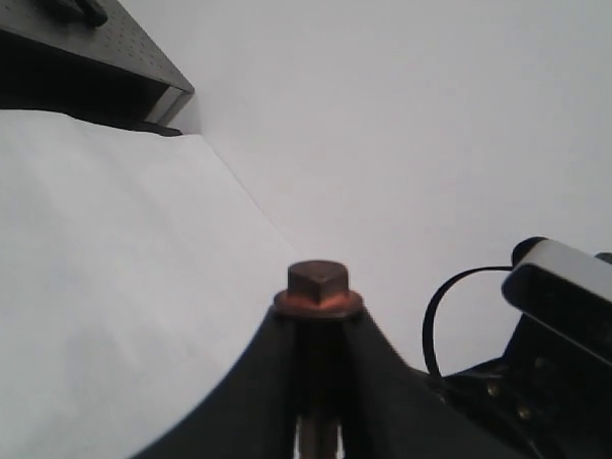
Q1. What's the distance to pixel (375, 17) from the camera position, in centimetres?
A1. around 69.9 cm

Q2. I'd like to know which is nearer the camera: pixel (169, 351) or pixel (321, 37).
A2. pixel (169, 351)

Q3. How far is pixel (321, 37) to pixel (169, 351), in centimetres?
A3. around 51.2 cm

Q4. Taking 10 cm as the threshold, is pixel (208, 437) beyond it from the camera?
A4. no

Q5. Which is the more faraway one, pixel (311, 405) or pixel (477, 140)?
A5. pixel (477, 140)

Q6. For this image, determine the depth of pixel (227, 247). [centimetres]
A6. around 63.5 cm

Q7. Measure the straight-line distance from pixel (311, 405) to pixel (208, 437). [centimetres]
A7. around 4.3 cm

